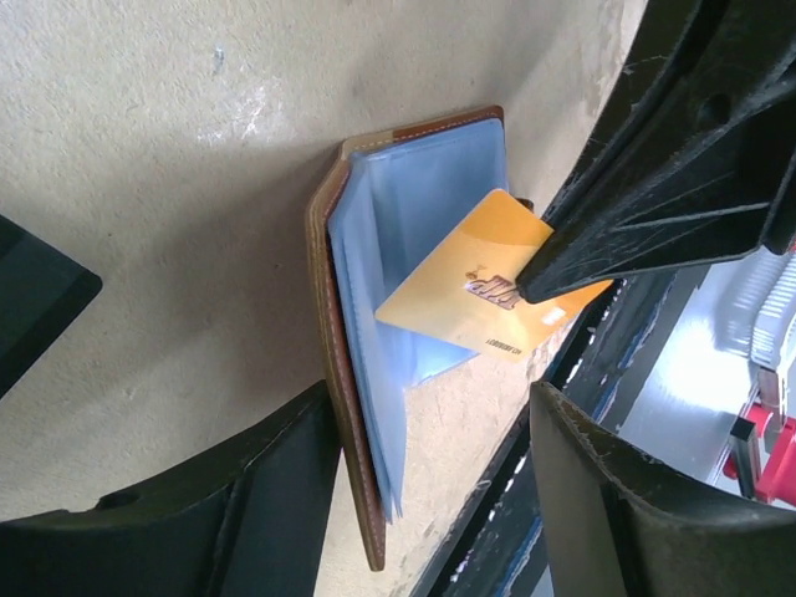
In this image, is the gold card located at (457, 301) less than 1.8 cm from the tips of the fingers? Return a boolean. false
